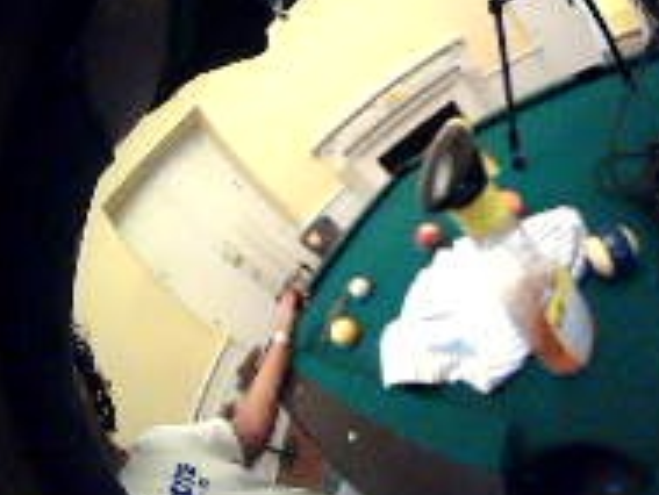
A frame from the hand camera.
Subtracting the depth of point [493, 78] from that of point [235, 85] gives 0.86 m.
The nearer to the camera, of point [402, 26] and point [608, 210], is point [608, 210].
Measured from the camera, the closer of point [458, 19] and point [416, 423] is point [416, 423].
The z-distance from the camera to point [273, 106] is 2.95 m.
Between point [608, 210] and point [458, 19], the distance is 2.93 m.
